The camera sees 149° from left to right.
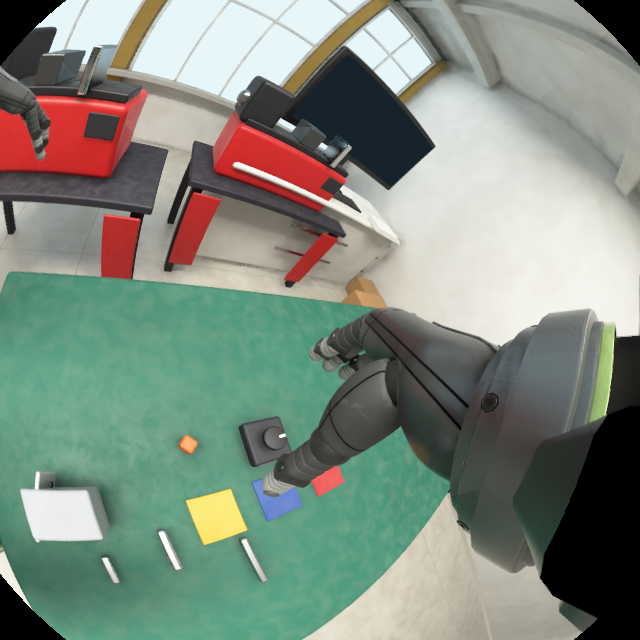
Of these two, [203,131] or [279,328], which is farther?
[203,131]

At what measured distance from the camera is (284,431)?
1.726 ft

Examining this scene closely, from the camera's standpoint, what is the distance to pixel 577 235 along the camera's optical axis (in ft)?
4.016

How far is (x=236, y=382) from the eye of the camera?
1.817 ft

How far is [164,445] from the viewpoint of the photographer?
36.7 centimetres

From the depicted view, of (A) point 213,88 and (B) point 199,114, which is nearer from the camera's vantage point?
(A) point 213,88

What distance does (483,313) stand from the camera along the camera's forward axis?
195.7 centimetres

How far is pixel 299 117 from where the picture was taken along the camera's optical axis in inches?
47.73

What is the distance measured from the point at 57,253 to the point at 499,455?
189.2 centimetres

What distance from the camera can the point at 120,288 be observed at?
18.06 inches

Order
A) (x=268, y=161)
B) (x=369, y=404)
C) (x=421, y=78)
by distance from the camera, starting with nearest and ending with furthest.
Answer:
1. (x=369, y=404)
2. (x=268, y=161)
3. (x=421, y=78)

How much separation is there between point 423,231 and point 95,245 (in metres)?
2.959

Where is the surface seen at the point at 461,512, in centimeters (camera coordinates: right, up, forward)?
(2.9, -4.0, 3.4)

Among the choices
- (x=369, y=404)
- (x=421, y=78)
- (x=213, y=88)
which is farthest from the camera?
(x=421, y=78)

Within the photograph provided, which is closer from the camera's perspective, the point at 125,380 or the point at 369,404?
the point at 369,404

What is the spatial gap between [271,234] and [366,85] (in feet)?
4.227

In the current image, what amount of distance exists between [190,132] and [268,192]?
211.0cm

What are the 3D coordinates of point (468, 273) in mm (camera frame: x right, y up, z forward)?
(1445, 452, 2068)

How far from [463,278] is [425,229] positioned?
69.7 centimetres

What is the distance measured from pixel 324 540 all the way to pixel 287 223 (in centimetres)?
173.3

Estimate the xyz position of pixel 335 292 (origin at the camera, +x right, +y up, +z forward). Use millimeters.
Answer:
(163, 290, 2579)

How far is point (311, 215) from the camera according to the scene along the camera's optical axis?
5.011ft

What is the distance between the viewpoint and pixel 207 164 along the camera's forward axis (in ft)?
3.598
